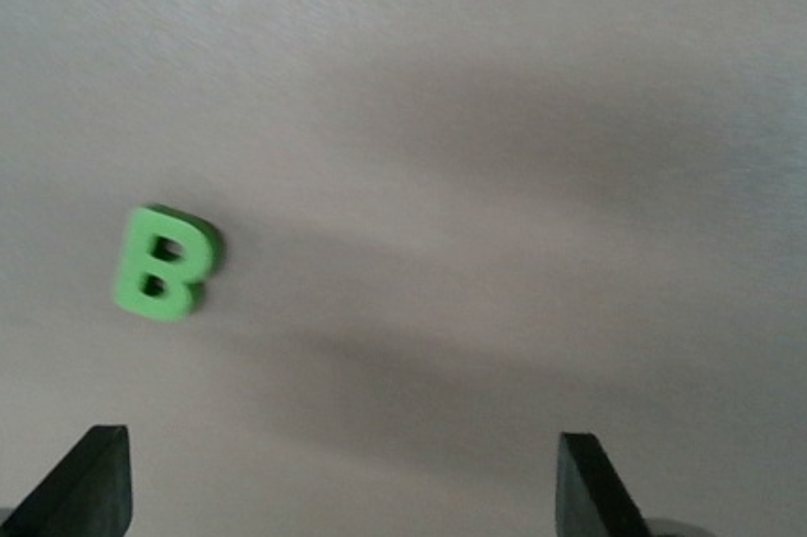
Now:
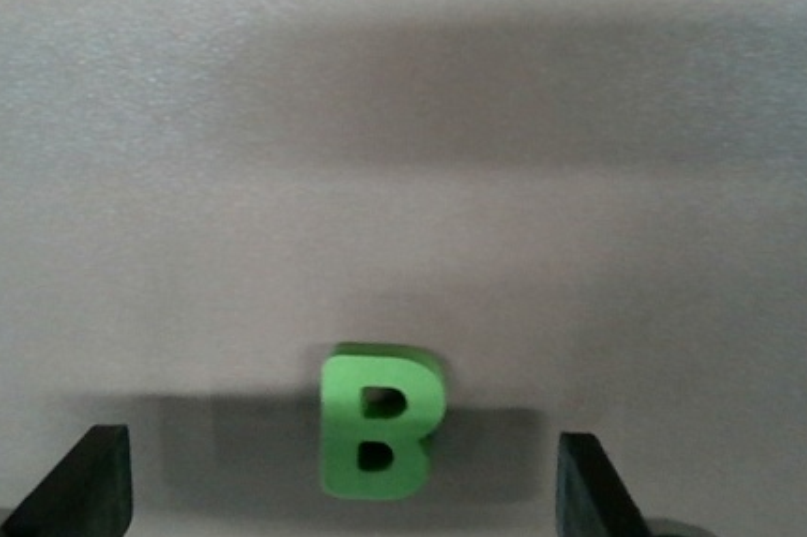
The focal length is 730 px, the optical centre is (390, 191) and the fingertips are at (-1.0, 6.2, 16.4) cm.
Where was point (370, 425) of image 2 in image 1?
[152, 262]
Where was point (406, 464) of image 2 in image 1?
[173, 297]
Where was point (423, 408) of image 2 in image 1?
[194, 262]
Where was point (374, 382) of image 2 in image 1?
[164, 233]
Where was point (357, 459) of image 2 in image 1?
[139, 283]
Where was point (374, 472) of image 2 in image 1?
[149, 296]
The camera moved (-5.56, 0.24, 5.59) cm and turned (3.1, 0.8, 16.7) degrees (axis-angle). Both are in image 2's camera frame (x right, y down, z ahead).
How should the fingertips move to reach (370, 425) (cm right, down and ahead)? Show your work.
In image 1: (152, 262)
Lens distortion: small
Corrected for the turn = (152, 262) rotated by (-3.1, -0.8, -16.7) degrees = (175, 370)
Parallax in x = 175 − 370 = -195 px
Pixels from centre = 175 − 390 = -215 px
Depth = (focal length × move right − pixels from centre × move ahead) ÷ parallax = (730 × (-5.56) − (-215) × 5.59) ÷ (-195) = (-4058.8 − (-1201.85)) ÷ (-195) = -2856.95 ÷ (-195) = 14.7 cm
Right of the camera = (x − centre x) × depth ÷ focal length = (370 − 390) × 14.7 ÷ 730 = -0.4 cm
Down from the camera = (y − centre y) × depth ÷ focal length = (425 − 191) × 14.7 ÷ 730 = 4.7 cm
From the fingertips = (right, down, depth) − fingertips = (-0.4, 4.7, 14.7) − (-1.0, 6.2, 16.4) = (0.6, -1.5, -1.7) cm
Between the fingers? maybe
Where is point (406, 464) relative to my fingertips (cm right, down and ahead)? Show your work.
In image 1: (173, 297)
Lens distortion: small
Corrected for the turn = (173, 297) rotated by (-3.1, -0.8, -16.7) degrees = (205, 398)
Parallax in x = 205 − 406 = -201 px
Pixels from centre = 205 − 390 = -185 px
Depth = (focal length × move right − pixels from centre × move ahead) ÷ parallax = (730 × (-5.56) − (-185) × 5.59) ÷ (-201) = (-4058.8 − (-1034.15)) ÷ (-201) = -3024.65 ÷ (-201) = 15.0 cm
Right of the camera = (x − centre x) × depth ÷ focal length = (406 − 390) × 15.0 ÷ 730 = 0.3 cm
Down from the camera = (y − centre y) × depth ÷ focal length = (464 − 191) × 15.0 ÷ 730 = 5.6 cm
From the fingertips = (right, down, depth) − fingertips = (0.3, 5.6, 15.0) − (-1.0, 6.2, 16.4) = (1.3, -0.6, -1.4) cm
Between the fingers? yes
